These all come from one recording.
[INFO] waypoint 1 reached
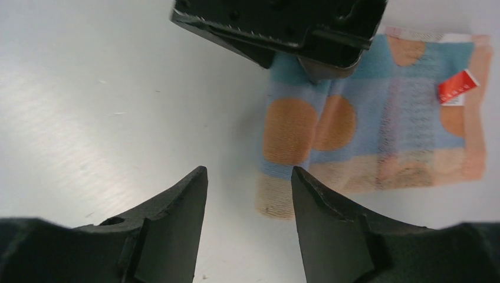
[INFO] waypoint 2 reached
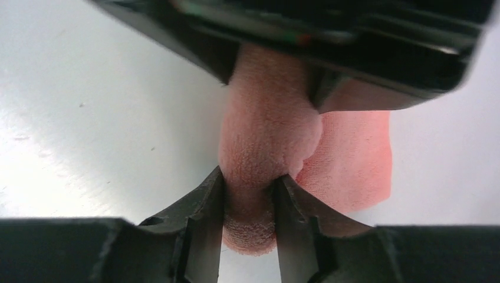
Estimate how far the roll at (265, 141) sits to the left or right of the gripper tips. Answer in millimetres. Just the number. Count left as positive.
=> -8
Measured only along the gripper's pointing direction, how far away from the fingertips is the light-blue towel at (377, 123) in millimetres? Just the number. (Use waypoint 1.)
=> 53
